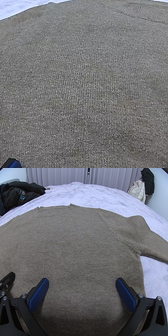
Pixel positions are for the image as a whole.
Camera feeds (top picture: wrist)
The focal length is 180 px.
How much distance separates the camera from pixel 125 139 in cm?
9.8

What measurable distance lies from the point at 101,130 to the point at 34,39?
0.386 ft

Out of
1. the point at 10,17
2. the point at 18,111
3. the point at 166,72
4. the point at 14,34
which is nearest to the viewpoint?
the point at 18,111

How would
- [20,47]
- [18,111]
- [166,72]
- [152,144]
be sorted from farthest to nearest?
[20,47]
[166,72]
[18,111]
[152,144]

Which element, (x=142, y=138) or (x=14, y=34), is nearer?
(x=142, y=138)

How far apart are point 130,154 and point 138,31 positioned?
0.449 feet

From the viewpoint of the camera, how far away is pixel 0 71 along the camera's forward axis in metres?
0.14

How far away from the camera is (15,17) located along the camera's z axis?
224 millimetres

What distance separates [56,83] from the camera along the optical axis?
0.437ft

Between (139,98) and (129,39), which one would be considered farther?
(129,39)

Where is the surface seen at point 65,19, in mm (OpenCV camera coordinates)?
(-22, -77, 199)

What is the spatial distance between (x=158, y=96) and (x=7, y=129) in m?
0.11

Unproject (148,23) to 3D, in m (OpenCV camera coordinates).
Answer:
(0.076, -0.075, 0.195)

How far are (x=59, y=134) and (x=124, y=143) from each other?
0.129 ft

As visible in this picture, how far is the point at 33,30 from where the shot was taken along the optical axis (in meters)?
0.18

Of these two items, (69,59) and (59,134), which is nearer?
(59,134)

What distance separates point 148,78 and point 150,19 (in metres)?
0.11

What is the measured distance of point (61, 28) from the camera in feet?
0.61

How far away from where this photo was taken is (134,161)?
8.9cm

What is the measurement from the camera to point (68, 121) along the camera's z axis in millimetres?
109

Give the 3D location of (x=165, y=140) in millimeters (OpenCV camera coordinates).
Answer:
(51, 34, 97)

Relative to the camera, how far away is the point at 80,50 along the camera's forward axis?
159mm

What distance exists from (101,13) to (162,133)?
0.17 metres
